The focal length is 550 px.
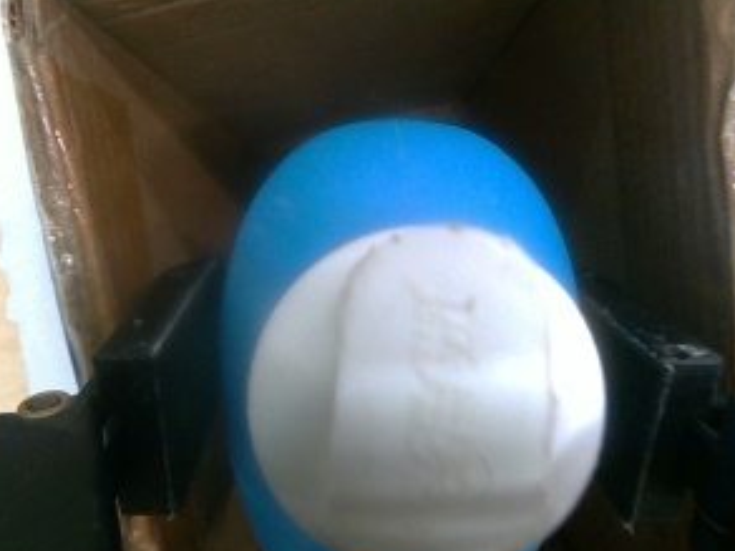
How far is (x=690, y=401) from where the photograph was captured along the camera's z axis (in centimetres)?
6.9

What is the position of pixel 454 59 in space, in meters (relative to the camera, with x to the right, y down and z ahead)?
(0.024, -0.062, 0.158)

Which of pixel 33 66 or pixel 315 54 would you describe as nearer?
pixel 33 66

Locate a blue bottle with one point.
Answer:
(383,215)

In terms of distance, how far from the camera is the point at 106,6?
3.38 inches

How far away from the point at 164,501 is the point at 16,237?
226 millimetres

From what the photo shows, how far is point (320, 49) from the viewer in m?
0.13

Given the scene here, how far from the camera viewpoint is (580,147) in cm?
12.0

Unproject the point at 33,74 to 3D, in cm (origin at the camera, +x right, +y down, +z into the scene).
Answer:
(-4.7, -2.8, 7.3)

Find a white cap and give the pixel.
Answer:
(429,393)

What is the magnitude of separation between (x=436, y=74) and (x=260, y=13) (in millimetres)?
79

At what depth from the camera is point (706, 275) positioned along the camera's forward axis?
0.08m

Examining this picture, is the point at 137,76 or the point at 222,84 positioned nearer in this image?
the point at 137,76

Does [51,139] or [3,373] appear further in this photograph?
[3,373]

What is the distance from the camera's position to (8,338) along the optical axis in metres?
0.26

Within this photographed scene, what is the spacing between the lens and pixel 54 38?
7.7 cm

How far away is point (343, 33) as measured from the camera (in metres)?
0.12

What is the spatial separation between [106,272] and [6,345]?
0.24 meters

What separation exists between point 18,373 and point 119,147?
0.722 ft
